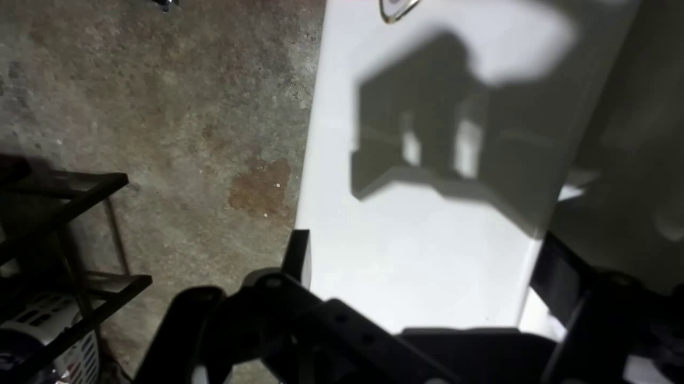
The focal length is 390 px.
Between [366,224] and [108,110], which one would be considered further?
[108,110]

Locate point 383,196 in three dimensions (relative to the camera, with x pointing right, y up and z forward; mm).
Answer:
(17, -1, 172)

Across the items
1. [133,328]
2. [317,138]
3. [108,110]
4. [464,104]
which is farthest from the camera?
[133,328]

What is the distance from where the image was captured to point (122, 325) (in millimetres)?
1628

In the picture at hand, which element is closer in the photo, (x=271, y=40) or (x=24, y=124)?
(x=271, y=40)

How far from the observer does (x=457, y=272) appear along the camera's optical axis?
0.168 metres

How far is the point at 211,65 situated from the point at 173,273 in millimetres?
791

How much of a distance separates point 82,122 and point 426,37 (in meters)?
1.352

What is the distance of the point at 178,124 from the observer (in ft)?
3.772

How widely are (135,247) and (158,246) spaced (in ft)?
0.308

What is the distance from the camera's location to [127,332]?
5.402ft

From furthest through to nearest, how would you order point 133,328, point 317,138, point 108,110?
1. point 133,328
2. point 108,110
3. point 317,138

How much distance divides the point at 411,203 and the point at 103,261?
1.612m

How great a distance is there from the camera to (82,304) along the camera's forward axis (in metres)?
1.249

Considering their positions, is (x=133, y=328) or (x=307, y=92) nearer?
(x=307, y=92)

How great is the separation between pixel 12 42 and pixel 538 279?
1.477 meters

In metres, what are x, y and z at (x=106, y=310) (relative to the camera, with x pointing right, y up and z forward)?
(-0.785, -0.382, 1.292)

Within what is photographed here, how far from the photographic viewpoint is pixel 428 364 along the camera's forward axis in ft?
0.245

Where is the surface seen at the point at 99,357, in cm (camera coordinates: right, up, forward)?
(-108.4, -72.2, 173.0)

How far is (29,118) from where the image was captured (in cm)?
122.2

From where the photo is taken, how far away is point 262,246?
1.318 metres

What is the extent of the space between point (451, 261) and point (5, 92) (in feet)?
4.997

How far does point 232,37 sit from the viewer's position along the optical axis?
1012 mm
